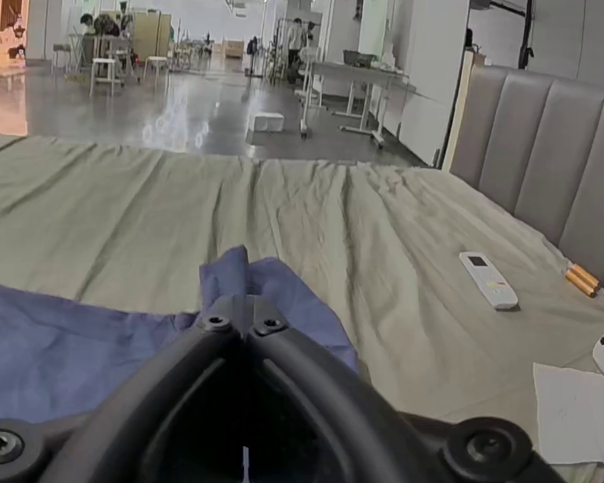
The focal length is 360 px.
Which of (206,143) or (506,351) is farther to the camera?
(206,143)

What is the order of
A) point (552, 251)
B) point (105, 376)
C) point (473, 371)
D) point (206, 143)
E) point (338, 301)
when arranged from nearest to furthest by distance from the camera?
point (105, 376) → point (473, 371) → point (338, 301) → point (552, 251) → point (206, 143)

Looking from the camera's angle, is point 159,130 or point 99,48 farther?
point 99,48

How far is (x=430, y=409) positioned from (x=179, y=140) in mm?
2743

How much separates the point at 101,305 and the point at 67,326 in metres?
0.052

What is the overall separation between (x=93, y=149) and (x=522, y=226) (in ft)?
3.441

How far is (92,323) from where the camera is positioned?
33.5cm

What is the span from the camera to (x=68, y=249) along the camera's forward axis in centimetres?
42.8

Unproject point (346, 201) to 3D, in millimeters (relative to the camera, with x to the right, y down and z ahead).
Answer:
(95, -83, 755)

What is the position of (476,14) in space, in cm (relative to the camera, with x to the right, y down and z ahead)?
(480.2, -542.4, 724.9)

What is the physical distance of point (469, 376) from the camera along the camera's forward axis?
0.373 metres

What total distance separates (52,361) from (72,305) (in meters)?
0.086

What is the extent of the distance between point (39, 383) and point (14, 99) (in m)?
4.487

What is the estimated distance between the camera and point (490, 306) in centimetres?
49.2

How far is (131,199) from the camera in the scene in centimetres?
59.2

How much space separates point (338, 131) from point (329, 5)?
284.0 centimetres

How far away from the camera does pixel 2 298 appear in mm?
310

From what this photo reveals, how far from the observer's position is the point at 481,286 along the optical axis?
0.526m

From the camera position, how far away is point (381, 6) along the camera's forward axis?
3.291 metres

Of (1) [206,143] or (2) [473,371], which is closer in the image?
(2) [473,371]

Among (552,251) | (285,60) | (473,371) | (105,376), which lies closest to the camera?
(105,376)

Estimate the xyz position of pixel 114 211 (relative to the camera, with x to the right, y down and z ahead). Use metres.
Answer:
(-0.313, -0.039, 0.544)

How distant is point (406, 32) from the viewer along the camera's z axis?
123.70 inches
